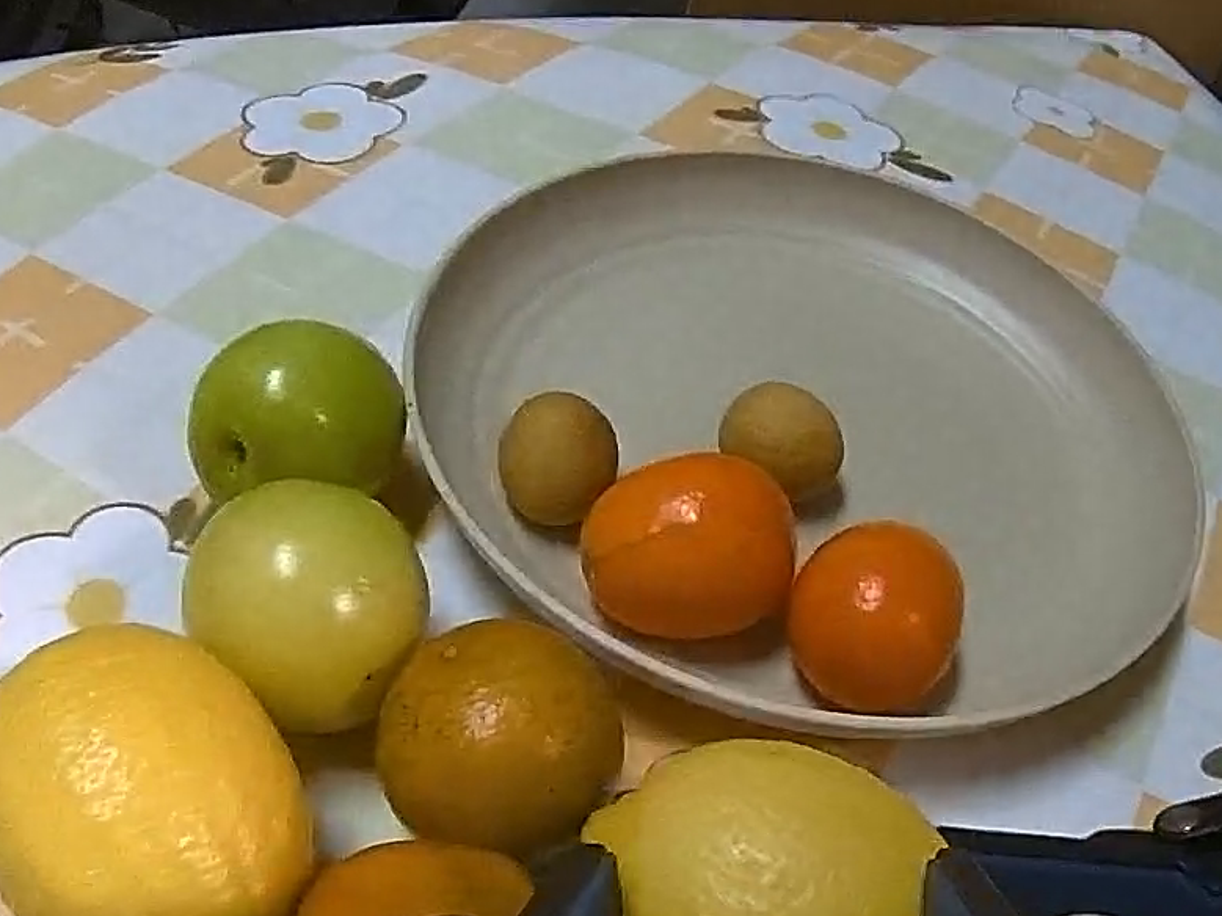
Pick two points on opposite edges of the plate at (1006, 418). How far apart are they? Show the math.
True span ~ 19.3 cm
Edges: (422, 297), (1188, 595)
Span in pixels = sqrt((1188 - 422)**2 + (595 - 297)**2) = 822 px
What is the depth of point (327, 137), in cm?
34.6
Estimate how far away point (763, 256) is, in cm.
33.1
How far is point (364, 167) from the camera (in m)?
0.34
